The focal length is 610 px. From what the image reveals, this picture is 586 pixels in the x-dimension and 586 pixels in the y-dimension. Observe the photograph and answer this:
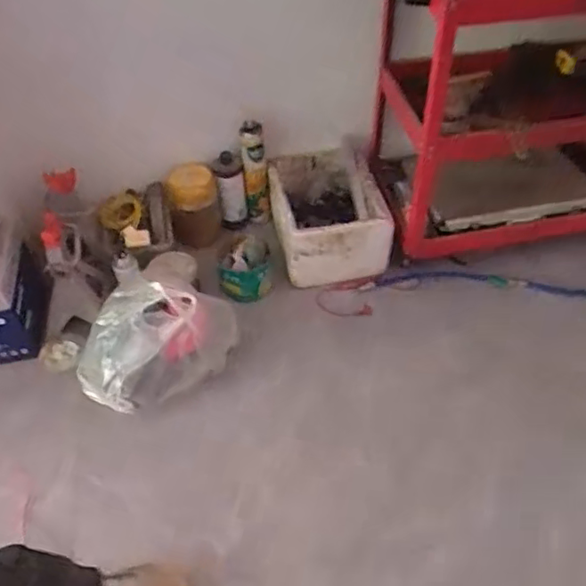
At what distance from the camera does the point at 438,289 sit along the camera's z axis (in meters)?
1.514

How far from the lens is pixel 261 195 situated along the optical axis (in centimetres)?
155.8

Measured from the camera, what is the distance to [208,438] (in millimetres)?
1264

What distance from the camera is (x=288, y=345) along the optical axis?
154.4 cm

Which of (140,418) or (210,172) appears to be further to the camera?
(210,172)

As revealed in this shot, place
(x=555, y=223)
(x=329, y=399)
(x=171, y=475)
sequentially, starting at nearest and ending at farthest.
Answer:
(x=171, y=475), (x=329, y=399), (x=555, y=223)

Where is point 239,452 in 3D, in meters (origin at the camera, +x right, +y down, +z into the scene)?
(-0.111, 0.328, 1.249)

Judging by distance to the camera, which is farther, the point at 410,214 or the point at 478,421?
the point at 410,214

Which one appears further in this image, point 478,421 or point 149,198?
point 149,198

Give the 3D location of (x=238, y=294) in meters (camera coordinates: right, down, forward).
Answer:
(-0.131, 0.003, 1.459)

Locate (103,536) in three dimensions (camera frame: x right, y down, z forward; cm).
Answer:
(-34.9, 45.0, 112.3)

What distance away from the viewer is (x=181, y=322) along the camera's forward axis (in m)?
1.179

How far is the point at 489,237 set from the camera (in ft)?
4.946

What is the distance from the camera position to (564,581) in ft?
3.518

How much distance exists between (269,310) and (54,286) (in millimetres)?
514

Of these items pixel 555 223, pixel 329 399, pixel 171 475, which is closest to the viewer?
pixel 171 475

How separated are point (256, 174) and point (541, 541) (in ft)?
3.344

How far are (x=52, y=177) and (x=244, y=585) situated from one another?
95.0 centimetres

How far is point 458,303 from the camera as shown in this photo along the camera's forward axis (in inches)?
58.04

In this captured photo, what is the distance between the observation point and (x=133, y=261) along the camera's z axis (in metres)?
1.421

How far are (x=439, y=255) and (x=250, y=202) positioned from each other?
1.651ft

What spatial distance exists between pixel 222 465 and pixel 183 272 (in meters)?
0.488

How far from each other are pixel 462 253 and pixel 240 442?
718 millimetres
